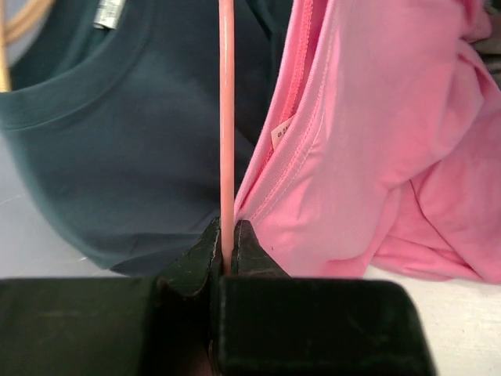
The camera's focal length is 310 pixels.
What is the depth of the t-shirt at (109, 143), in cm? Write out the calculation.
True size ≈ 19.7 cm
Edge pixels: (109, 29), (109, 267)
Apparent size = 267 - 29 = 238 px
Distance = focal length * true size / apparent size = 310 * 19.7 / 238 = 25.7 cm
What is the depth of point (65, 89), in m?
0.211
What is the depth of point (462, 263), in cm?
39.1
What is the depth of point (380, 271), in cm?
43.8
